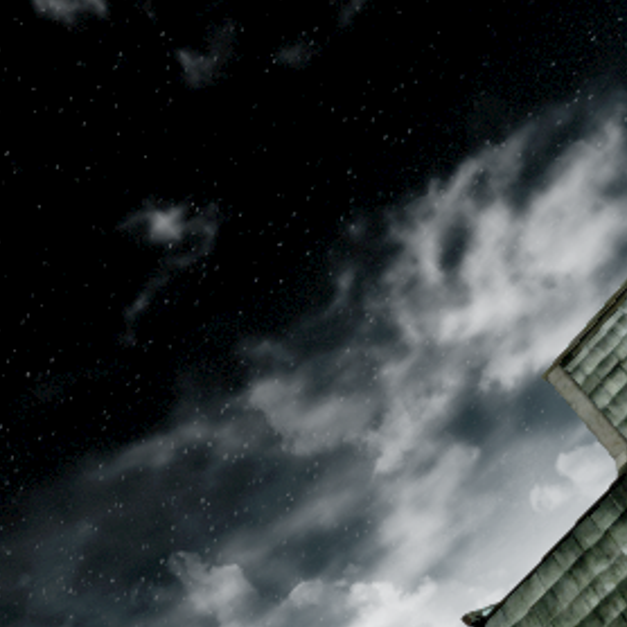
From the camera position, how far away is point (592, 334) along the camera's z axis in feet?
52.0

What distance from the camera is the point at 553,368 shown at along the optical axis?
1619cm

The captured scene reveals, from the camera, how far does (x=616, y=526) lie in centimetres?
1566

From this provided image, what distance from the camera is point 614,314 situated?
15623 mm

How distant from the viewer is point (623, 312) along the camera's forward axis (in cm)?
1541

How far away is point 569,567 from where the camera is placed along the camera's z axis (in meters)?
16.2

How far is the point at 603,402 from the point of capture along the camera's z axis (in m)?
14.5

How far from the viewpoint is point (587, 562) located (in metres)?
15.9
